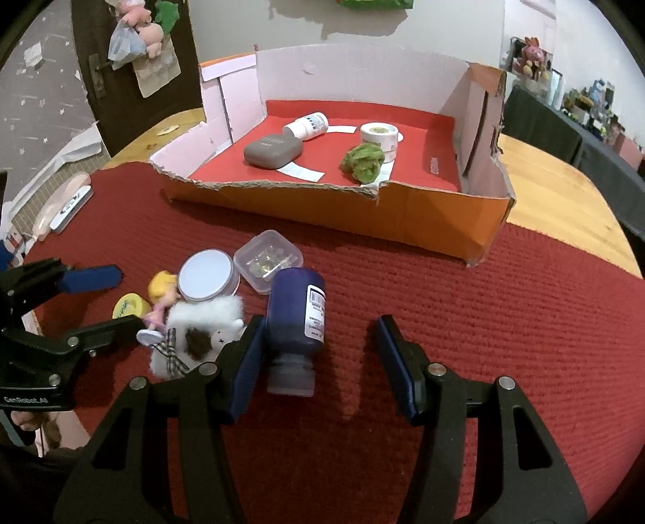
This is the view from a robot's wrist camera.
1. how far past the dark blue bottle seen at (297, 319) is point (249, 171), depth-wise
about 11.7 cm
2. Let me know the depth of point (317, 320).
about 10.7 cm
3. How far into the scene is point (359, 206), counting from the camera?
about 12.6 cm
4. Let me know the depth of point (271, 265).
about 14.0 cm
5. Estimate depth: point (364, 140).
about 20.8 cm
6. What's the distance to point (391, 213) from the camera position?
about 12.5 cm
